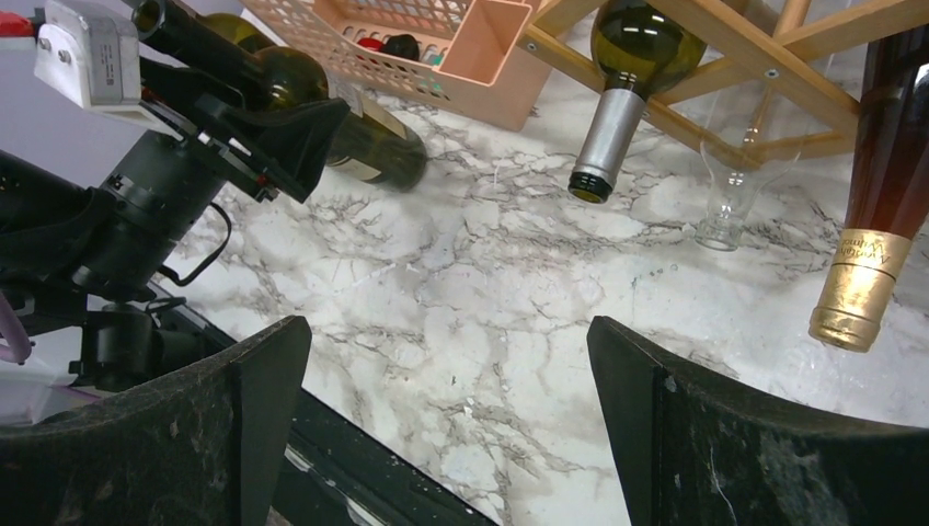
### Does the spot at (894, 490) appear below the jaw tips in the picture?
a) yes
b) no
a

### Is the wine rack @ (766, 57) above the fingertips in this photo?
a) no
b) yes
b

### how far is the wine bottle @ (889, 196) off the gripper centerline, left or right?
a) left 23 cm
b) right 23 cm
b

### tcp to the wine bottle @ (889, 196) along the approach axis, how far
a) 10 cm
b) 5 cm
a

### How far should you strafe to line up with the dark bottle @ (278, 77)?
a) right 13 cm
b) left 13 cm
b

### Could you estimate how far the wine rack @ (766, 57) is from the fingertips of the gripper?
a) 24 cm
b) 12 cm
a

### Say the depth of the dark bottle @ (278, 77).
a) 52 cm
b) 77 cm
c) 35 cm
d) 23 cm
c

